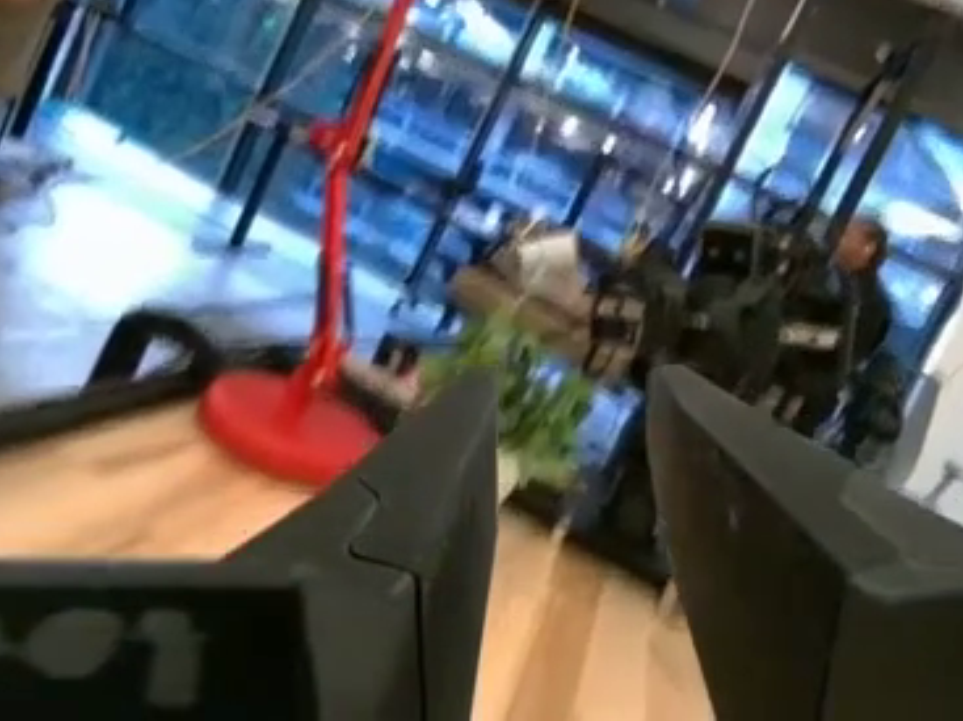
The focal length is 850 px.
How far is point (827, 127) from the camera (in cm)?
473.6
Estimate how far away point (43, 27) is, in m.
1.98
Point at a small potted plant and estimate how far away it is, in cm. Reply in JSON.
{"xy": [547, 391], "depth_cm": 70.9}
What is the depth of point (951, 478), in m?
3.97
